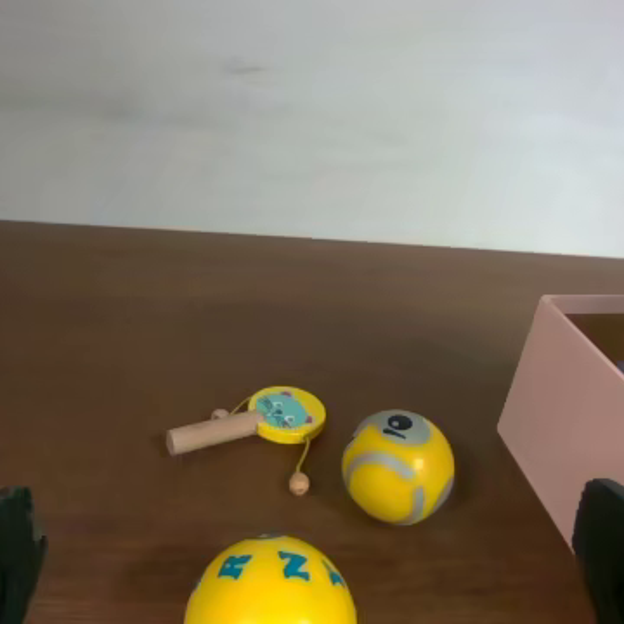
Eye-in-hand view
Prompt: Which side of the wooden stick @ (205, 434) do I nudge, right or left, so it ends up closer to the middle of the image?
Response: Left

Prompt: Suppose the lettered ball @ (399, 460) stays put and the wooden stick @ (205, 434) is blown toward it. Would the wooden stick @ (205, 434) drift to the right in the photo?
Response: Yes

